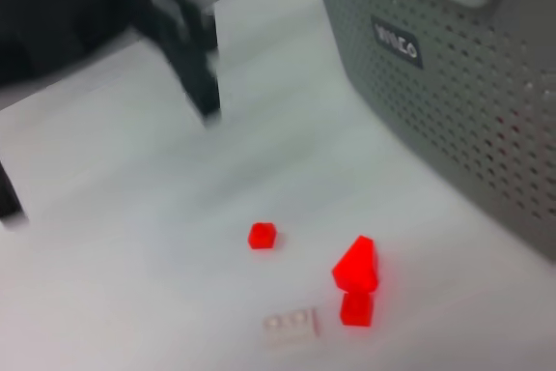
1. How wide is the small red plastic block seen at (355, 273), for grasping purposes?
2.3 cm
2. distance camera the small red plastic block seen at (355, 273)
34.4 cm
